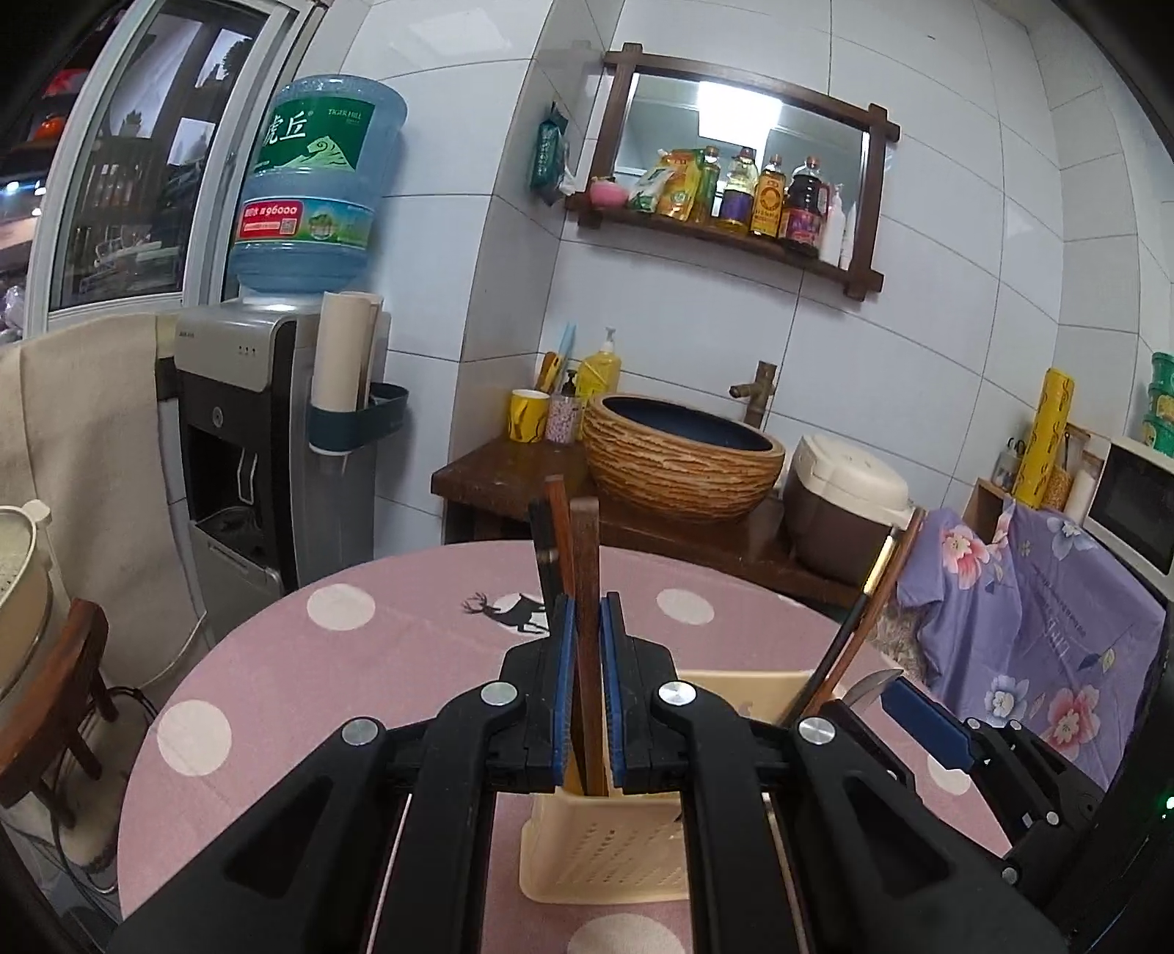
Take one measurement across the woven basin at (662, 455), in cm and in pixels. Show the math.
Real span: about 34.2 cm
Opposite edges: (582, 429), (769, 490)
Span in the image = sqrt((769 - 582)^2 + (490 - 429)^2) = 197 px
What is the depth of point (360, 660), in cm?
32.9
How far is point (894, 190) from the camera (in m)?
0.749
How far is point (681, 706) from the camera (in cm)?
7.4
